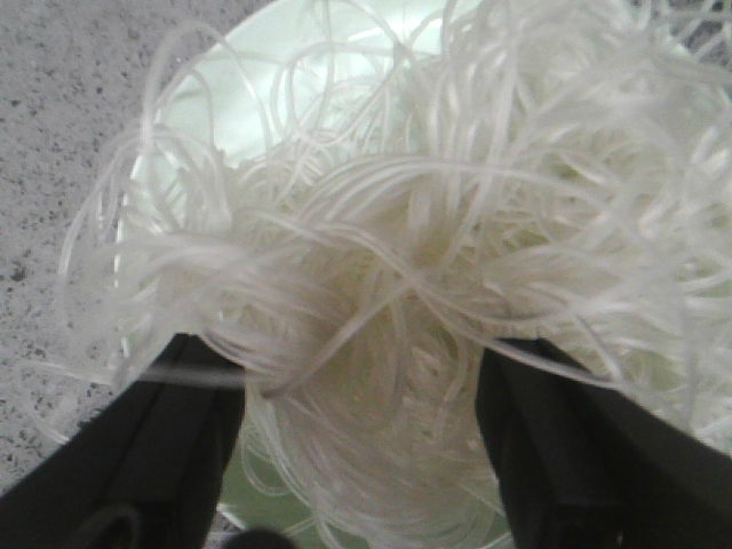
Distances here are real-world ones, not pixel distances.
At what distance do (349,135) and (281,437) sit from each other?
0.299 feet

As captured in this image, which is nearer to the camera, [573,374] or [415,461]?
[573,374]

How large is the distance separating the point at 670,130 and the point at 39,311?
0.638ft

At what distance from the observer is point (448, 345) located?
0.122 meters

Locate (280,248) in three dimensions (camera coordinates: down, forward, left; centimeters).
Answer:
(0.0, 12.9, 2.0)

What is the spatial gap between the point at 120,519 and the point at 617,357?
10.5 centimetres

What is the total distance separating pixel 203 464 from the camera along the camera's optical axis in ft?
0.271

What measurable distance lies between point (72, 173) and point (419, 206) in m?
0.131

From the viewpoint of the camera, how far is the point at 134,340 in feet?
0.533

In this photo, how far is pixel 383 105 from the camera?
6.64 inches

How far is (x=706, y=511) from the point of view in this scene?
0.199 ft

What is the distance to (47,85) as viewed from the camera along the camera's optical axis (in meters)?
0.205

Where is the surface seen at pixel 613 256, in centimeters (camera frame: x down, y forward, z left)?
(0.2, 13.0, -5.7)

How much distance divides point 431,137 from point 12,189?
0.149m

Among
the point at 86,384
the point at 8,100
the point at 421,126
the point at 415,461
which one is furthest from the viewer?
the point at 8,100

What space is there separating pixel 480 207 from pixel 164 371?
0.076 metres

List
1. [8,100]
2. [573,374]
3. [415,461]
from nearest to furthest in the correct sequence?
[573,374]
[415,461]
[8,100]

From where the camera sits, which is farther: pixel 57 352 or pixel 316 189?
pixel 57 352

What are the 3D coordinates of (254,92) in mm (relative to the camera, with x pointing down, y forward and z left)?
(-52, 185, 37)

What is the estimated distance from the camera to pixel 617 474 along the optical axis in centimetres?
7.5

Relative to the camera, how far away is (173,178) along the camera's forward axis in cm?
17.5

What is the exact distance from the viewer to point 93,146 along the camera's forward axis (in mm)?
197

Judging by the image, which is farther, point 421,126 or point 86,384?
point 86,384
